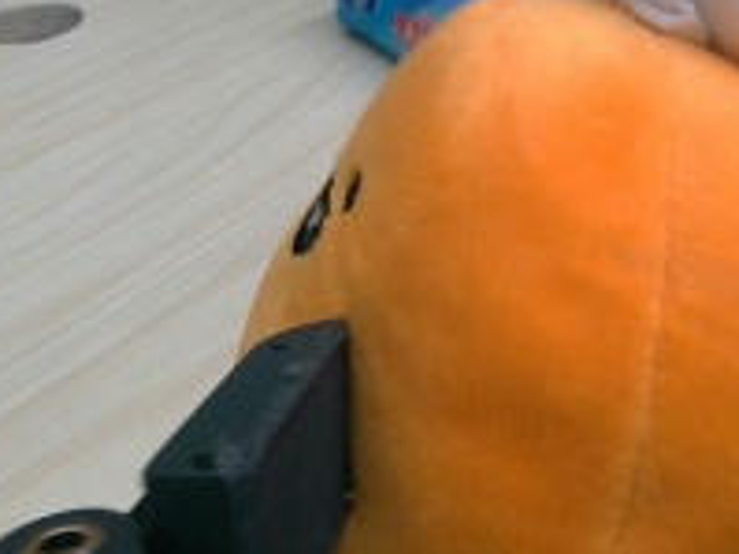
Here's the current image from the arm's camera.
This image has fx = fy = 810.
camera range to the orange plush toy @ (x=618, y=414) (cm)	7.6
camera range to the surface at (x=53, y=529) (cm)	6.9
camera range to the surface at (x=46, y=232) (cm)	30.7
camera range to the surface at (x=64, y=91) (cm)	38.8
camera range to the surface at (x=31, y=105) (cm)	38.1
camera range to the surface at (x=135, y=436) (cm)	23.0
